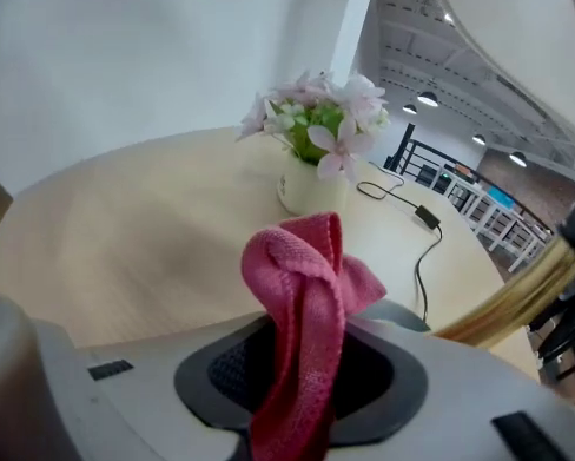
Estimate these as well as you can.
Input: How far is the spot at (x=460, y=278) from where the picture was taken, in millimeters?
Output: 206
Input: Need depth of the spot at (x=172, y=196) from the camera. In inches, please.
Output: 9.6
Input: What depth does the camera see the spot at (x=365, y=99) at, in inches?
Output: 6.3
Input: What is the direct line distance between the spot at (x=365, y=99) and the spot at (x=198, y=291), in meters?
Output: 0.259
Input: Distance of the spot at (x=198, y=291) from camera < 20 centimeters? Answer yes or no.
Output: yes
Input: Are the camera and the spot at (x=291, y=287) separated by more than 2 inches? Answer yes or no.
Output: yes
